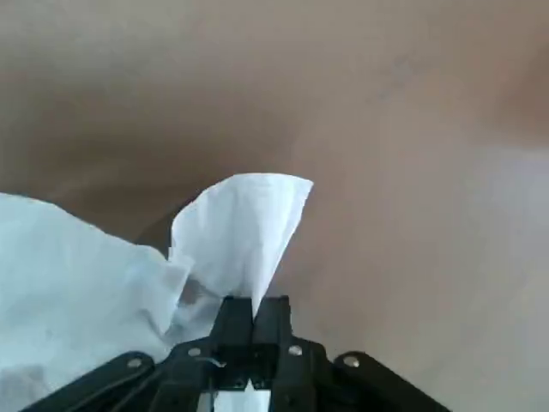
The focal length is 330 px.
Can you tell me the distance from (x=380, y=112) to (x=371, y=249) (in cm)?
8.1

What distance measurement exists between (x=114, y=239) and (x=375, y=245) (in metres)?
0.143

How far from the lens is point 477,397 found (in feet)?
1.131

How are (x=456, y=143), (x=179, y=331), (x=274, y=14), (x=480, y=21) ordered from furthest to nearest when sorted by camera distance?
1. (x=456, y=143)
2. (x=480, y=21)
3. (x=179, y=331)
4. (x=274, y=14)

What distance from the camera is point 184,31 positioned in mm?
121

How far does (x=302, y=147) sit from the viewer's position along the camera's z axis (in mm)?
158

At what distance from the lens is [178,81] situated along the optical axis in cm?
12.6

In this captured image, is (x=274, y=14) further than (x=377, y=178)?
No

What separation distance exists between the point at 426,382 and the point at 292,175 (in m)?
0.244

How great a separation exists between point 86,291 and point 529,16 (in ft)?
0.915

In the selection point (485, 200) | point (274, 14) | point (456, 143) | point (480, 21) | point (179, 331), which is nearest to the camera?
point (274, 14)

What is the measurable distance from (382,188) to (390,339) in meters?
0.123

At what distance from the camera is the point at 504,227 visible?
0.846ft

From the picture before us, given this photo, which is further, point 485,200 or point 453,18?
point 485,200

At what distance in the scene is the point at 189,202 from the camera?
0.477 ft

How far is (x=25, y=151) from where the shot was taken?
113 mm

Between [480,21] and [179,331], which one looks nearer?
[179,331]

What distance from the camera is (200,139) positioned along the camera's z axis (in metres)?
0.137

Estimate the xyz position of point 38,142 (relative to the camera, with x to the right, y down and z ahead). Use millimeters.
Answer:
(-83, -23, 114)

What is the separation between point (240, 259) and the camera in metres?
0.149

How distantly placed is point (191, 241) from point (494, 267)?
252 millimetres

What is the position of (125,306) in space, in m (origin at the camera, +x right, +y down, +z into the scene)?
(-0.069, 0.044, 0.150)

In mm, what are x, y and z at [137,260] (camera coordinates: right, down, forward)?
(-61, 22, 145)
